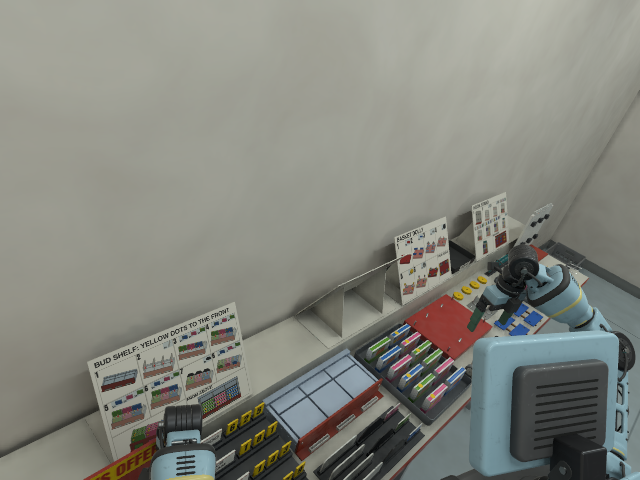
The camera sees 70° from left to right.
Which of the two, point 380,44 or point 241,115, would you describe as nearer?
point 241,115

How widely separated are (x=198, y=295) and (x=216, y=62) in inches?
25.83

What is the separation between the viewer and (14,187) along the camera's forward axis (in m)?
0.81

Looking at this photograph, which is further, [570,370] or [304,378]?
[304,378]

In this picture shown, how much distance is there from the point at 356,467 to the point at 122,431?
25.66 inches

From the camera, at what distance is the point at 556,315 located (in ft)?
3.65

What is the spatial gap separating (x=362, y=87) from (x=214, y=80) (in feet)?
1.68

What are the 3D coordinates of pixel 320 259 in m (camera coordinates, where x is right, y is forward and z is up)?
(0.002, 1.694, -0.073)

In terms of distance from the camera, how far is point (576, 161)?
3.79 metres

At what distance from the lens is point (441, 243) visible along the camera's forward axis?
7.066ft

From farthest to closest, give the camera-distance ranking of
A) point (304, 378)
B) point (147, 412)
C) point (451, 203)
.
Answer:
point (451, 203) > point (304, 378) > point (147, 412)

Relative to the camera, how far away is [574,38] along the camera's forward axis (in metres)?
2.30

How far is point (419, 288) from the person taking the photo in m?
2.04

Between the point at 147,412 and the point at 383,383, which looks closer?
the point at 147,412

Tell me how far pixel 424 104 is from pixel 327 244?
0.61 m

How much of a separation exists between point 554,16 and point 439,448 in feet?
7.26

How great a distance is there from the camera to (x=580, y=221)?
15.192 feet

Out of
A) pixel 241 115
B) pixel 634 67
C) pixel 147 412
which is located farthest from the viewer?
pixel 634 67

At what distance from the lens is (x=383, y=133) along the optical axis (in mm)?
1542

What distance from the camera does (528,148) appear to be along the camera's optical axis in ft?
8.93

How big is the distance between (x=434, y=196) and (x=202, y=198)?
1295 mm

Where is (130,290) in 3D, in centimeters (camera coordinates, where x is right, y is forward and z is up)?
(-46.8, 112.4, -12.5)

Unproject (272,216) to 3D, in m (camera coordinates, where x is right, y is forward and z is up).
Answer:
(-0.142, 1.360, 0.070)
